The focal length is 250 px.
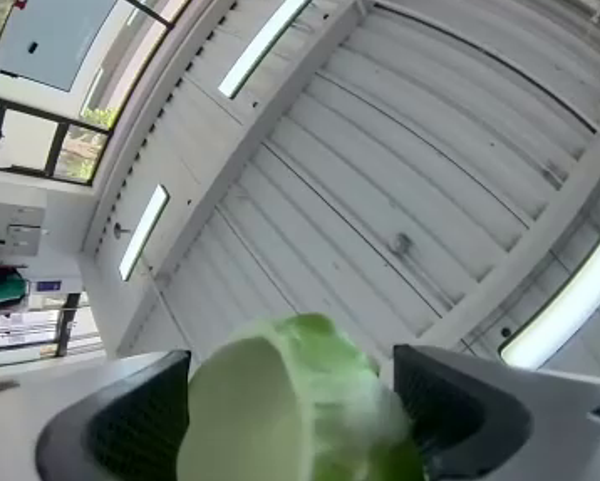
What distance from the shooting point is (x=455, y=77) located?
4.385 ft

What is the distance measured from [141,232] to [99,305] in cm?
200.8

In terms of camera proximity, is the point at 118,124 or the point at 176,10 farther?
the point at 118,124

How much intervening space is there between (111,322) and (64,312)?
302.8 centimetres

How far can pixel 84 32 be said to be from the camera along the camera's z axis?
4.811 ft

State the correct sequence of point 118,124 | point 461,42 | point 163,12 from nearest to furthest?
point 461,42 < point 163,12 < point 118,124

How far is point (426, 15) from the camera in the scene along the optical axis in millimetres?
1381

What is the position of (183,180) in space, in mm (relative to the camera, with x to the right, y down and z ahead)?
(-1230, -637, 2482)

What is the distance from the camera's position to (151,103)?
8.822 ft

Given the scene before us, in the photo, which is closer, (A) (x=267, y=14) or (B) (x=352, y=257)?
(B) (x=352, y=257)

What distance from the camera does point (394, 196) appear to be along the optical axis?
1531 millimetres

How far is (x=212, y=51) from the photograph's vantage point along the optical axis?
2.44m

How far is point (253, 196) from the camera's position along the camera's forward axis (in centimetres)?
203.4

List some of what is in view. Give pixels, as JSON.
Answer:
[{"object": "cabbage", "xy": [299, 466]}]

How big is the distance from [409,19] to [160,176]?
295.5 cm

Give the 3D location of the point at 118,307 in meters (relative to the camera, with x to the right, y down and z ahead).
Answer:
(-2.643, 1.010, 3.155)

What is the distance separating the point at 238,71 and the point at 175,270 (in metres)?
2.01

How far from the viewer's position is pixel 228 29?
2339mm
